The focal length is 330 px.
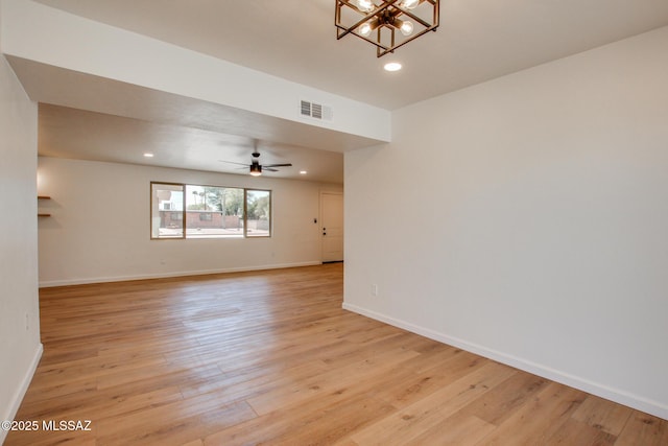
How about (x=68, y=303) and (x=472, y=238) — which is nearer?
(x=472, y=238)

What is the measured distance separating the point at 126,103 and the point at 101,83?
1.36 feet

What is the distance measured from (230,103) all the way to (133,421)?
2.38 m

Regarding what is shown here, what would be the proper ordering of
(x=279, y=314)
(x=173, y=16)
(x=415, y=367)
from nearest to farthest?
(x=173, y=16) < (x=415, y=367) < (x=279, y=314)

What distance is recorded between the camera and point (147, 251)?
715 cm

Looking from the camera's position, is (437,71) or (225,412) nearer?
(225,412)

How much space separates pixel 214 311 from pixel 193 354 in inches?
60.1

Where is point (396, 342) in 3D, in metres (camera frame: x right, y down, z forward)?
(0.65, 1.24, 3.45)

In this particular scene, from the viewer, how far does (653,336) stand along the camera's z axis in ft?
7.23

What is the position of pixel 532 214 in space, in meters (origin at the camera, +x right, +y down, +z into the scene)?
(1.67, -0.07, 2.78)

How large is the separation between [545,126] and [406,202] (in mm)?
1515

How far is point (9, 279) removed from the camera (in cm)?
209

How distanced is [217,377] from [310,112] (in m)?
2.50

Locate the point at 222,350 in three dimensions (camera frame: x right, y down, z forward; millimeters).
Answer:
(-1090, 1248, 3240)

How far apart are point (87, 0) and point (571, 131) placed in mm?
3439

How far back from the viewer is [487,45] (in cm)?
243

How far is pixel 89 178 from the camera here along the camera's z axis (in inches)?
258

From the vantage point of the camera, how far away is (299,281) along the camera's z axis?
695cm

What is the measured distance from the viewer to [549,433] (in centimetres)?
199

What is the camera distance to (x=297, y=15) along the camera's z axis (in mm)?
2104

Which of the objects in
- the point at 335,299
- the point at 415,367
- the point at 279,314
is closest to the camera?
the point at 415,367

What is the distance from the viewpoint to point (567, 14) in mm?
2059

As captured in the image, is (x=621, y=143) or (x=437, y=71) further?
(x=437, y=71)
